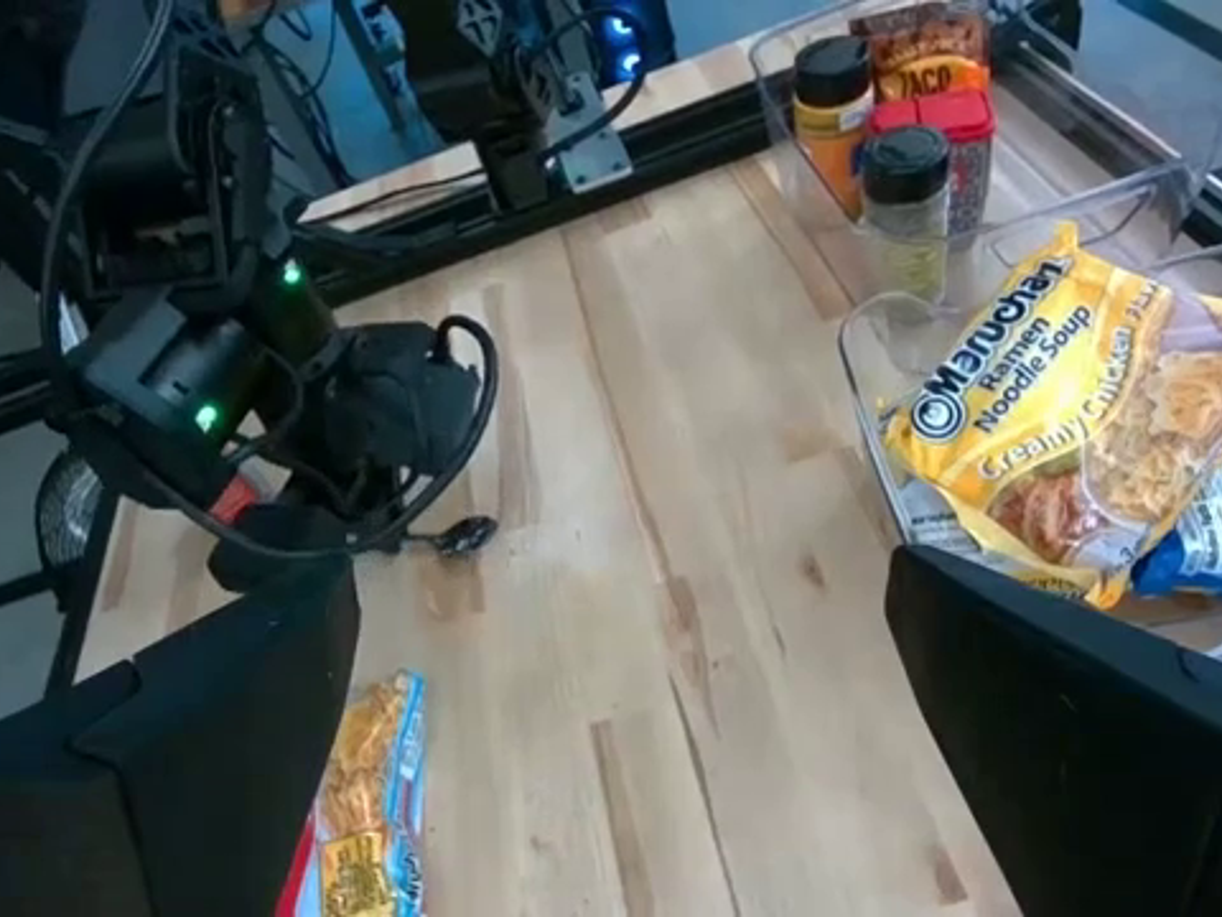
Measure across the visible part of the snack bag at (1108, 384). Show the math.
Physical span ~ 10.6 cm
Endpoints: (1003, 287), (1207, 475)
Span in pixels = sqrt((1207 - 1003)**2 + (475 - 287)**2) = 277 px
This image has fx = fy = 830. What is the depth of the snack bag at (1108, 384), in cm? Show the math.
Distance = focal length * physical span / span in pixels = 830 * 10.6 / 277 = 31.8 cm
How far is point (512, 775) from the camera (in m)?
0.395
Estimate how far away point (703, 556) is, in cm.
43.9
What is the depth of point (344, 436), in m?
0.403
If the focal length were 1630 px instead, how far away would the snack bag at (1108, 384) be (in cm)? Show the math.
Distance = focal length * physical span / span in pixels = 1630 * 10.6 / 277 = 62.4 cm
